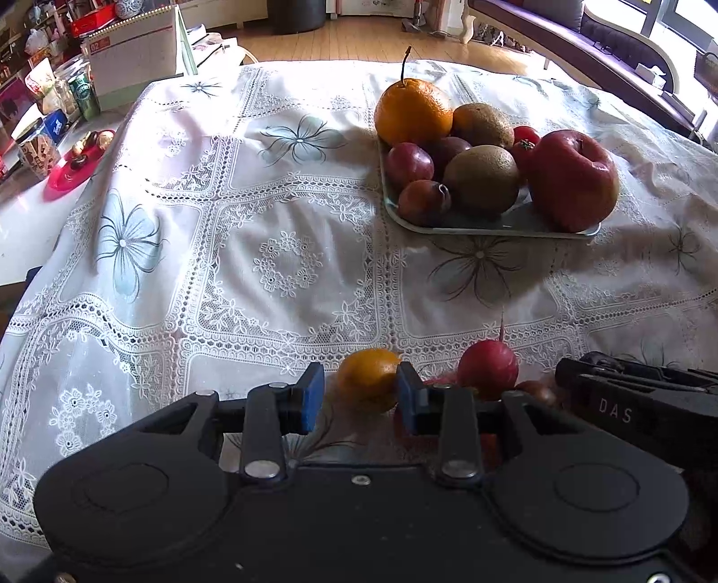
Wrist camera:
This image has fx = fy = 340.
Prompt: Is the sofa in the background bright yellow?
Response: No, it's dark purple with a cream frame.

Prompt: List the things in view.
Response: Gripper, fruit, radish-like item, tray, floral tablecloth, desk calendar, jars, sofa

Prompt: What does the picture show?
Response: A black robot gripper reaches over a table with a white floral cloth, where some fruit sits on a tray and more lies near the gripper's jaws.

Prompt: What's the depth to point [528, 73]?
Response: Roughly 156.7 centimetres.

